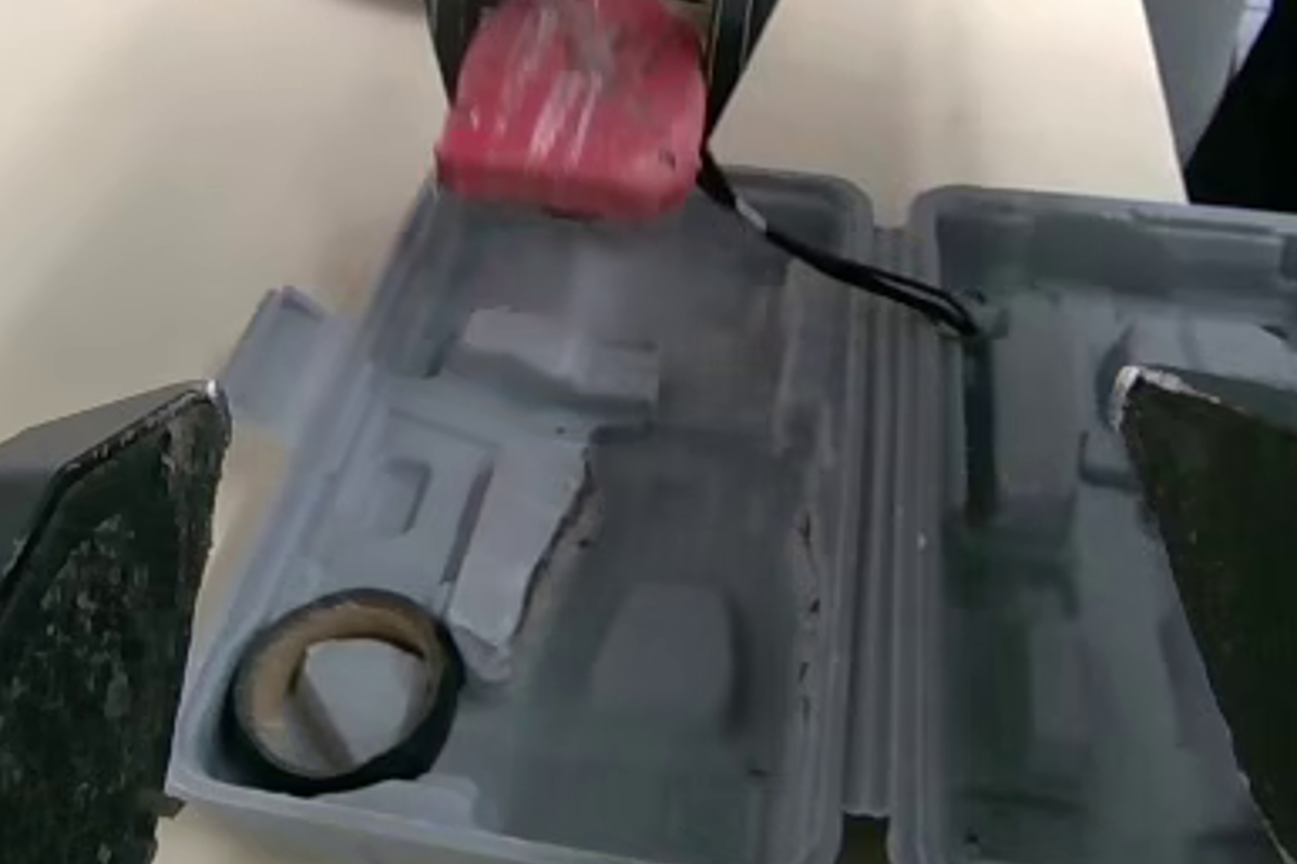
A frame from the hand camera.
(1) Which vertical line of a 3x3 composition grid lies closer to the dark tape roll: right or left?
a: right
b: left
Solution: b: left
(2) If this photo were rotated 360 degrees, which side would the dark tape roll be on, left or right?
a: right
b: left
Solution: b: left
